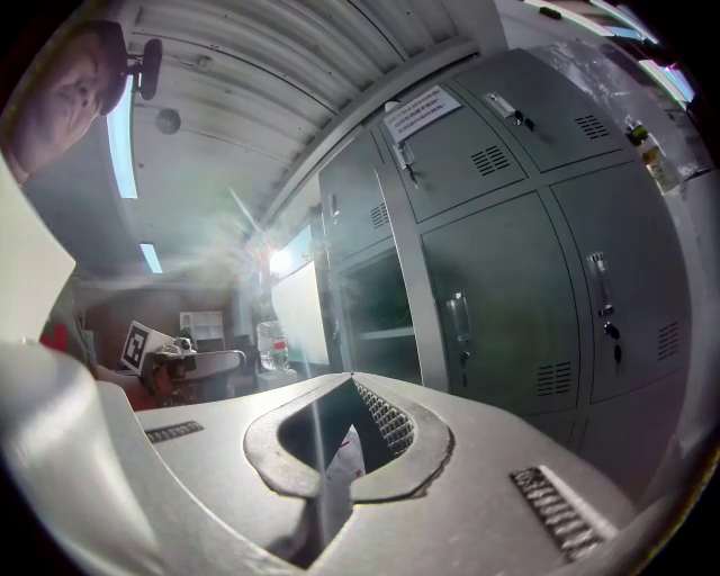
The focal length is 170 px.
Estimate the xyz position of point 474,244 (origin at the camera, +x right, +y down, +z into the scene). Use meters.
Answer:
(0.234, -0.088, 0.302)

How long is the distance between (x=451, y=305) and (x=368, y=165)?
0.474 metres

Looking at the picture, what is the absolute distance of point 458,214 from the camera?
1.039 feet

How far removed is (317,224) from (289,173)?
1.901ft

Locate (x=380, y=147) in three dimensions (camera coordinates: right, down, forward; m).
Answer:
(0.068, -0.433, 0.438)

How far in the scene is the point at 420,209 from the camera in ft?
1.216

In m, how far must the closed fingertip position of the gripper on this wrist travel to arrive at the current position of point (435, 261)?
0.326

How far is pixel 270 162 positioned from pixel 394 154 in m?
1.218

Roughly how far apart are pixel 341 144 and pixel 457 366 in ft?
4.500

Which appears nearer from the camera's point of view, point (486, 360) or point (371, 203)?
point (486, 360)

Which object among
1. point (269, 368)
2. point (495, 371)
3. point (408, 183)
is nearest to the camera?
point (495, 371)

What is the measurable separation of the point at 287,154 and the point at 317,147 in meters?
0.254

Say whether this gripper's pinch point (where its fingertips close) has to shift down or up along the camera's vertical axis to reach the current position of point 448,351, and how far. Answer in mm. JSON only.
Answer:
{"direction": "down", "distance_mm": 85}

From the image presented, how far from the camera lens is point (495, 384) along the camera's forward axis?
259mm

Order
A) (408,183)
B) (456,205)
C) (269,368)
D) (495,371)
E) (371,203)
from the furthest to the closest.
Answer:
(269,368) → (371,203) → (408,183) → (456,205) → (495,371)

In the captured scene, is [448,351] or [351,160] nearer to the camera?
[448,351]

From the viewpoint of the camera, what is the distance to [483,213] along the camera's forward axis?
0.283m

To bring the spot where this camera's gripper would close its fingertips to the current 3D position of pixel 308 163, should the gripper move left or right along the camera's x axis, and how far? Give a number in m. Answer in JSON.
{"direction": "left", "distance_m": 0.390}

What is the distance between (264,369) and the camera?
1.142m

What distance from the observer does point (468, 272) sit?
0.311 meters

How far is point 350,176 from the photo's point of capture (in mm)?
523

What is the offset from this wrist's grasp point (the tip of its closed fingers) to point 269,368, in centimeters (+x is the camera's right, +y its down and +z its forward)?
(-69.0, 57.7, 106.2)

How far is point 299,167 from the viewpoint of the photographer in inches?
45.61

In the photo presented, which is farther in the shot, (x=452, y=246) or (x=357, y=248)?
(x=357, y=248)

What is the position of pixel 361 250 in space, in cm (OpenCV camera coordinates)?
(0.8, -11.0, 49.1)

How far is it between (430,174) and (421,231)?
143 mm

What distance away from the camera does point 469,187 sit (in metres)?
0.294
